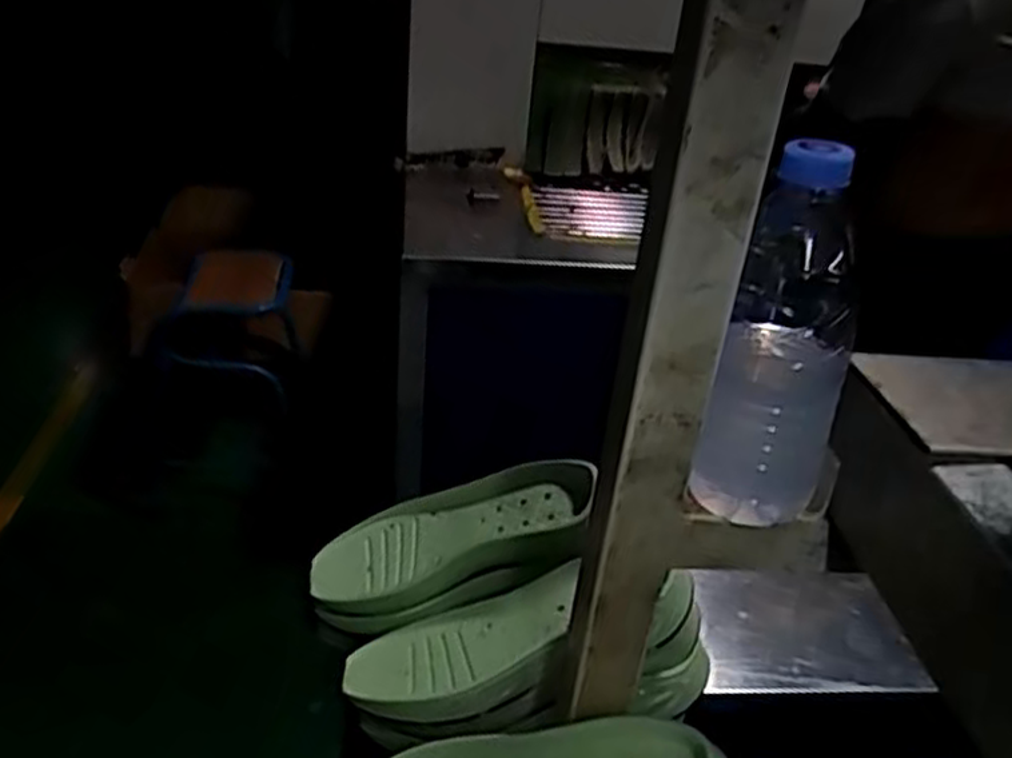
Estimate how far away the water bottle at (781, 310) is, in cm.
45.2
